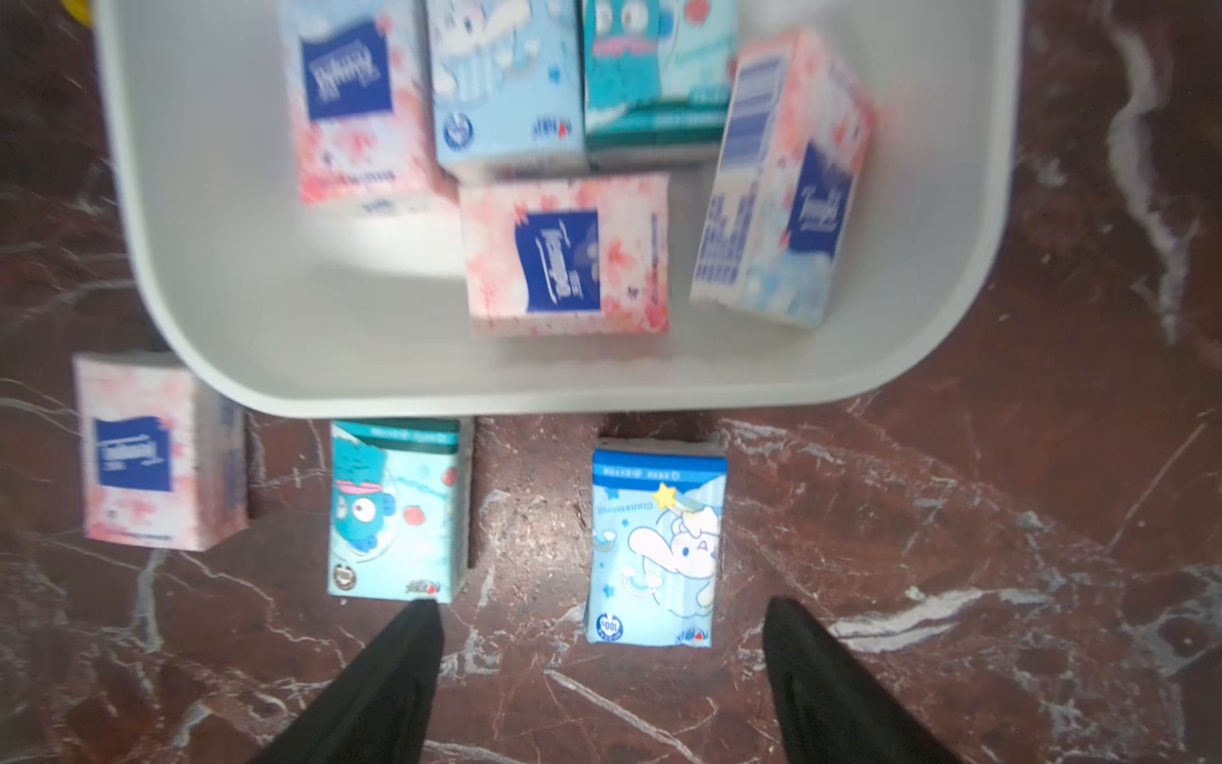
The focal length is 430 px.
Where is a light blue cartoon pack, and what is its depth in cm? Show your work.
Location: (659, 484)
Endpoints: (592, 540), (720, 547)
Span in pixels = √((720 − 592)² + (547 − 540)²) = 128 px
Physical span ≈ 5.0 cm
Depth = focal length × physical span ÷ span in pixels = 430 × 5.0 ÷ 128 = 16.8 cm
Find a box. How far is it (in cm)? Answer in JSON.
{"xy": [799, 128], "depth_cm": 12.5}
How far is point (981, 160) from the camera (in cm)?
11.0
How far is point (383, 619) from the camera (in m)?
0.209
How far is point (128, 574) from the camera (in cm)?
21.5
